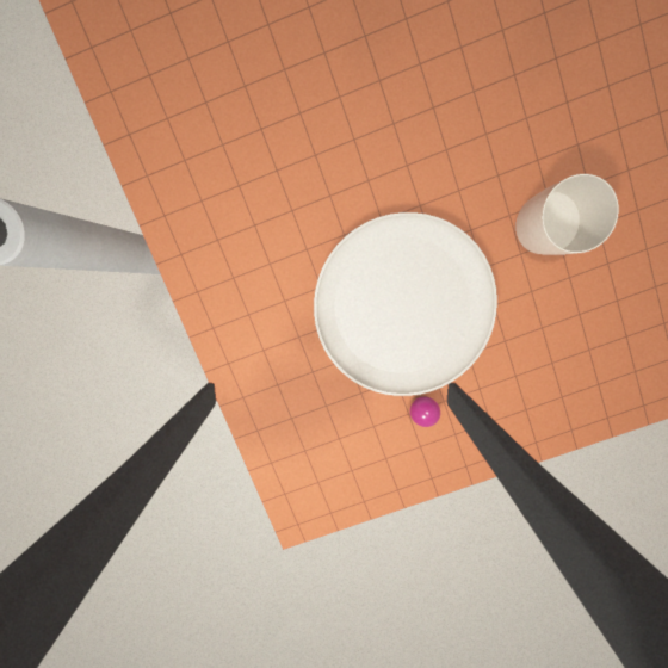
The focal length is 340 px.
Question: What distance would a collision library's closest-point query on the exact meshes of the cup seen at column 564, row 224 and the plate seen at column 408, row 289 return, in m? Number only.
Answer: 0.057

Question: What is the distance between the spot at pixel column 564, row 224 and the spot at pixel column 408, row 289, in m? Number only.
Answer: 0.225

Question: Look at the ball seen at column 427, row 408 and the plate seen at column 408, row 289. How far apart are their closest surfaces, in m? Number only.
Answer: 0.006

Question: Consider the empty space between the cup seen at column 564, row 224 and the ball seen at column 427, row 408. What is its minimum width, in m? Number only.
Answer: 0.242

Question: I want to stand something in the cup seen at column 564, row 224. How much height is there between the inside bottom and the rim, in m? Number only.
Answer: 0.058

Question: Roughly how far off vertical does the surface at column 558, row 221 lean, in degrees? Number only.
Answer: 90

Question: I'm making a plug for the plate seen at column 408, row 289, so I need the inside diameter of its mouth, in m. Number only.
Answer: 0.243

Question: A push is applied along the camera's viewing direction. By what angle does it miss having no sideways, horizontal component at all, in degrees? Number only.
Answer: 8

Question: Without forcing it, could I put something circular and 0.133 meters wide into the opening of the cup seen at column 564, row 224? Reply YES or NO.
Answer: NO

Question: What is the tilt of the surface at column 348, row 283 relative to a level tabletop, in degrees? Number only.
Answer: 0

